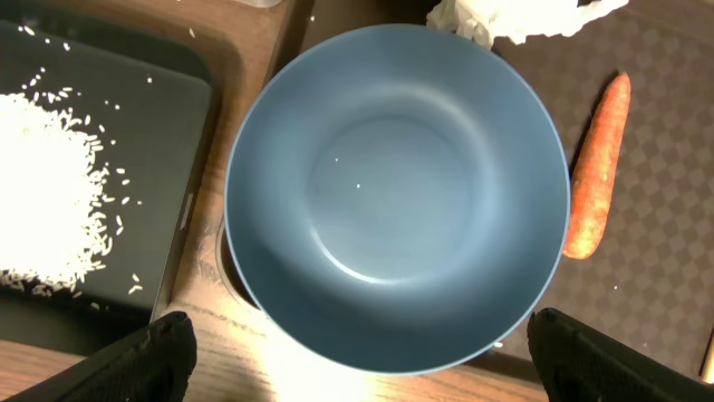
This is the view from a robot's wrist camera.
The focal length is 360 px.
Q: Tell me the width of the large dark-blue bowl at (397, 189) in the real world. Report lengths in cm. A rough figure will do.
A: 20 cm.
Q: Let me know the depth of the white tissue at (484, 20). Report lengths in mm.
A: 235 mm.
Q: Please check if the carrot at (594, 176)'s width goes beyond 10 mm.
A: Yes.
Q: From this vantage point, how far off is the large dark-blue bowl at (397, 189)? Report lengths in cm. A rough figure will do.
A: 25 cm.
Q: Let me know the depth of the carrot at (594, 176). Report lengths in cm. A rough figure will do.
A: 24 cm.
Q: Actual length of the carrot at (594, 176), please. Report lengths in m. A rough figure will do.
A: 0.13 m.
